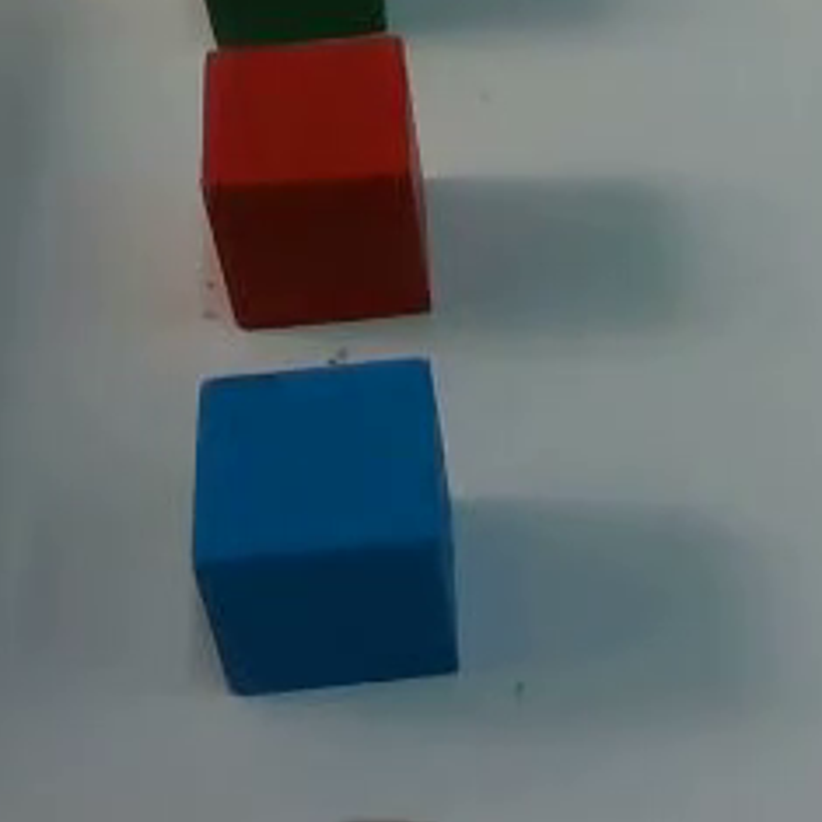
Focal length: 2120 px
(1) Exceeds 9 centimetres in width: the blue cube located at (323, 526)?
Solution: No.
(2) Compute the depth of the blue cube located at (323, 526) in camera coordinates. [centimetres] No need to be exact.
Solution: Estimated at 41 centimetres.
